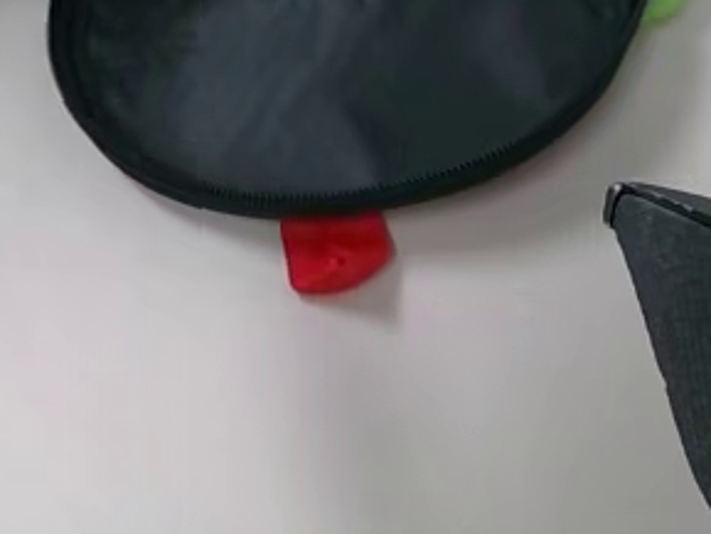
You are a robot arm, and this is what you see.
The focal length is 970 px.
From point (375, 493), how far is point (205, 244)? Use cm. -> Approximately 7.7 cm
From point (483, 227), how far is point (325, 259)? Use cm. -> Approximately 4.2 cm
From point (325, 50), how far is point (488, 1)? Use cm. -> Approximately 4.9 cm
